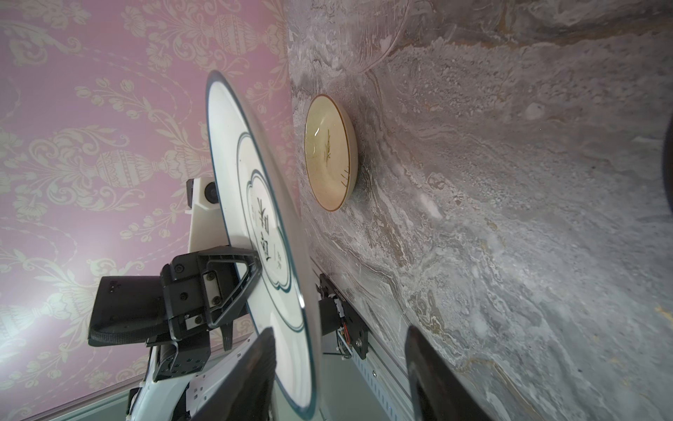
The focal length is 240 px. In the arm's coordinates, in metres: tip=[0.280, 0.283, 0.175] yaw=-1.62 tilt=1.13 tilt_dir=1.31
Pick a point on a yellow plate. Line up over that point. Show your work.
Yellow plate: pixel (330, 145)
Where the gripper would land: (547, 252)
Gap right in the picture ≈ -0.332 m
Gap up in the picture ≈ 0.054 m
Picture right, in the arm's axes = (cos(yaw), sin(yaw)) = (cos(-1.62), sin(-1.62)) = (-0.049, -0.999)
Picture up, in the arm's axes = (-sin(yaw), cos(yaw)) = (0.999, -0.049)
Move = gap right × picture right + gap up × picture up = -0.332 × (-0.049, -0.999) + 0.054 × (0.999, -0.049) = (0.070, 0.329) m
New position = tip + move = (0.280, 0.283) + (0.070, 0.329) = (0.350, 0.612) m
Length of the move = √(0.070² + 0.329²) = 0.336 m
Lined up before moving (within 0.02 m)? 0.336 ≥ 0.02, so no
